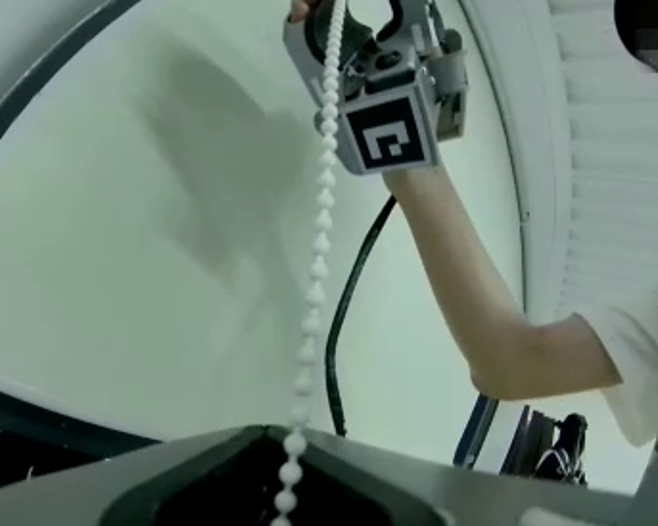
Input: Give me the depth of the surface at 361,123. No need to be exact. Write numbers in words.
Output: one hundred eighty-eight millimetres
Input: Give me the depth of the surface at 8,164. No need to be exact. Write numbers in words.
Output: one hundred twenty millimetres
Input: Give me the depth of the surface at 530,214. No need to be exact. Write numbers in words.
Output: one thousand five hundred forty-one millimetres
Input: Give me the depth of the surface at 528,265. No need to be exact. Write numbers in words.
Output: one thousand eight hundred ninety-four millimetres
Input: Give me the depth of the surface at 517,123. No need to be exact. Write numbers in words.
Output: one thousand one hundred fifty-three millimetres
Input: Give me the depth of the surface at 2,381. No need to be exact. Write numbers in words.
Output: one hundred ten millimetres
Input: distance camera the surface at 432,45
No need to be exact. Write numbers in words.
Output: one hundred eighty-six millimetres
Input: Quick check: how far is the surface at 2,381 from the surface at 528,265? No need to be exact. Write numbers in words.
Output: two thousand four hundred four millimetres
